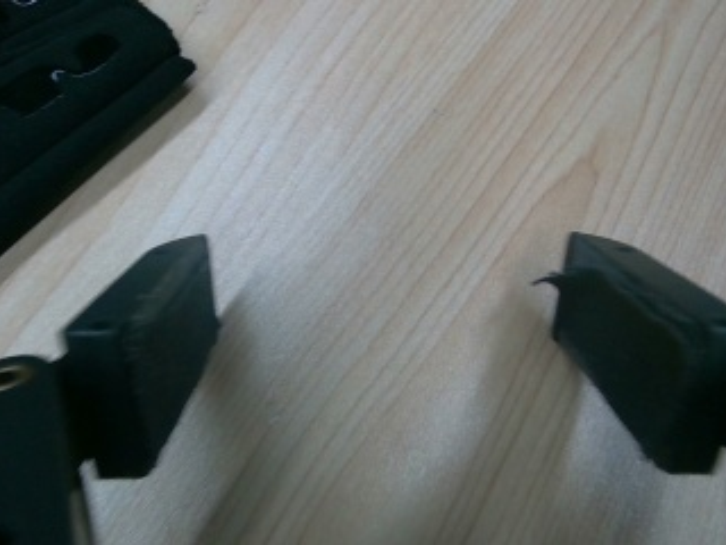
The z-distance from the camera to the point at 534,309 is 107 millimetres.
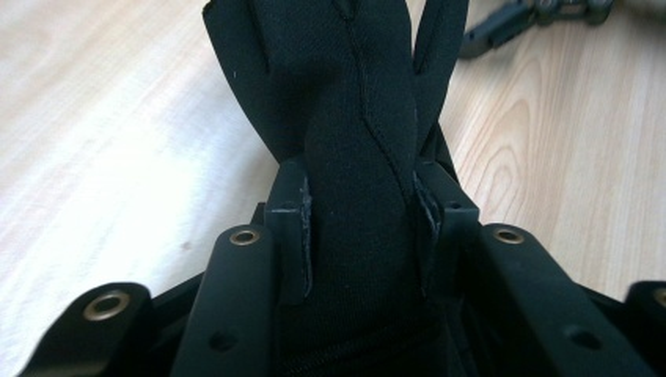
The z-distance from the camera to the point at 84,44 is 174 millimetres.
